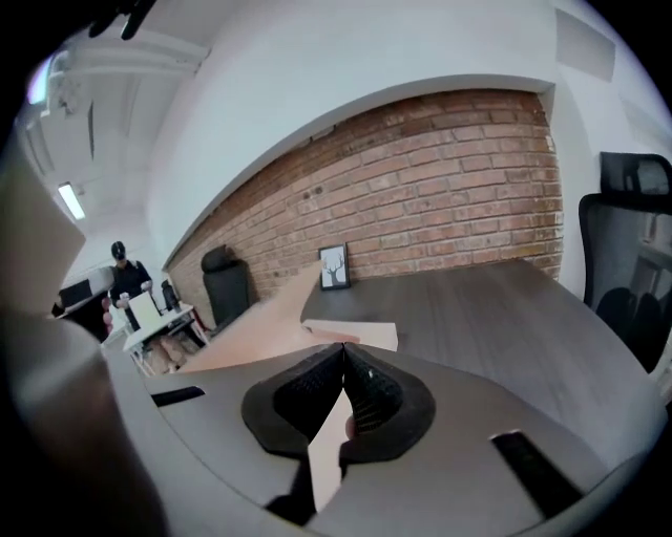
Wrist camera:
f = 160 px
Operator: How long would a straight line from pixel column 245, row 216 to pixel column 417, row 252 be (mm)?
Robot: 1019 mm
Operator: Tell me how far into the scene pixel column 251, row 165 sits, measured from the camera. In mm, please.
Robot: 615 mm
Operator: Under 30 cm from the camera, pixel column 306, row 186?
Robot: no
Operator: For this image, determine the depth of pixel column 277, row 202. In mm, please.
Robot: 779 mm
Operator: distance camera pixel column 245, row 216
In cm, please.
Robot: 90.7 cm
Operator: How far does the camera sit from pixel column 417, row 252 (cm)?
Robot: 60.8 cm
